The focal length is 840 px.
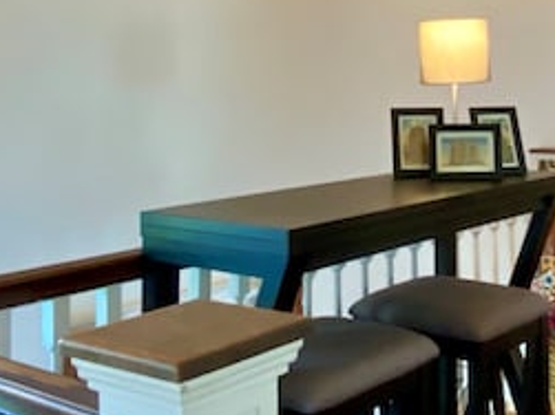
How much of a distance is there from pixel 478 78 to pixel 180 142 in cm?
154

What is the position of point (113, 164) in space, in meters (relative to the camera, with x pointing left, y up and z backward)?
(0.62, 0.18, -3.40)

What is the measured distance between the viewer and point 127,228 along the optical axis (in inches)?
136

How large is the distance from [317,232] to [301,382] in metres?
0.30

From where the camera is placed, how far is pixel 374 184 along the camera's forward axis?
234 cm

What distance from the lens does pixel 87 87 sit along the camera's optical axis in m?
3.30

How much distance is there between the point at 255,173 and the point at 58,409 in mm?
2881

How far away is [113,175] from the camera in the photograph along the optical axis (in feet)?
11.2

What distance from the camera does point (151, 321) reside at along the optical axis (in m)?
1.02

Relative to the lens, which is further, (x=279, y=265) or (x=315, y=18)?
(x=315, y=18)

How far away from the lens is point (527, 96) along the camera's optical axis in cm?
350

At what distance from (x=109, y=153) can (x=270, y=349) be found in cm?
253

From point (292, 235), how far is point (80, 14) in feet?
6.23

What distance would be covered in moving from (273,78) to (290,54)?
17 cm

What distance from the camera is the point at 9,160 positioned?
122 inches

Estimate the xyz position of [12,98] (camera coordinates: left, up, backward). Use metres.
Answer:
(0.91, 0.39, -3.08)

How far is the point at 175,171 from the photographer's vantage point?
143 inches

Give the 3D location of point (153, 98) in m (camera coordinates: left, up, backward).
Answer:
(0.50, 0.45, -3.52)

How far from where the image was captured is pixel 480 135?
2360mm

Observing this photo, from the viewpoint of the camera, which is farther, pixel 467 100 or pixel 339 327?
pixel 467 100
